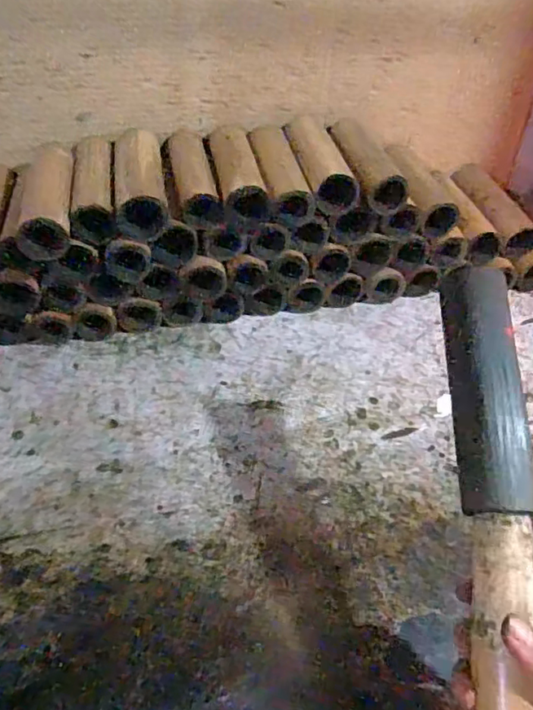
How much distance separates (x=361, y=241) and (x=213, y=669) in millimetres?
507

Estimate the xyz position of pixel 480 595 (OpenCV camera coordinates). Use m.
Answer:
(0.135, 0.152, 0.353)

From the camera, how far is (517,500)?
1.150 ft

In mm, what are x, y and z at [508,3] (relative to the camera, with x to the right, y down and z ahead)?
(311, -452, 718)

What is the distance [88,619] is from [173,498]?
0.432ft

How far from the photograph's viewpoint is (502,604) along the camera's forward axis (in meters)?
0.34

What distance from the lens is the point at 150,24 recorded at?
0.68m

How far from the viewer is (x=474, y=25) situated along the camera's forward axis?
73.4 cm

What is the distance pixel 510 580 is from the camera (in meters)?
0.34

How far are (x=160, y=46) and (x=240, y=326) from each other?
362mm

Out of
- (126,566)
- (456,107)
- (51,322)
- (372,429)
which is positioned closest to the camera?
(126,566)

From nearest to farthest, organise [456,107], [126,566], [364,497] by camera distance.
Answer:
[126,566], [364,497], [456,107]

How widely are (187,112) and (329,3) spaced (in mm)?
223

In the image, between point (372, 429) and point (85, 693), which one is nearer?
point (85, 693)

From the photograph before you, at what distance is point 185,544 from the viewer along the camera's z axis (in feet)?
1.72

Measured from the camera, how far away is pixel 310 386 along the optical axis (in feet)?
2.20

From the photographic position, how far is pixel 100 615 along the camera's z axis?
47.0cm

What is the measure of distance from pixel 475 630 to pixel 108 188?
0.56 meters

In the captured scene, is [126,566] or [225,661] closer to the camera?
[225,661]

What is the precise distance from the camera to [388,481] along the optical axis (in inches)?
22.78

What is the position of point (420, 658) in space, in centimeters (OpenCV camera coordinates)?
(12.5, 24.5, 45.1)

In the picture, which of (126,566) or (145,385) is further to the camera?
(145,385)

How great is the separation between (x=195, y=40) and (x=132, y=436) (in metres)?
0.50
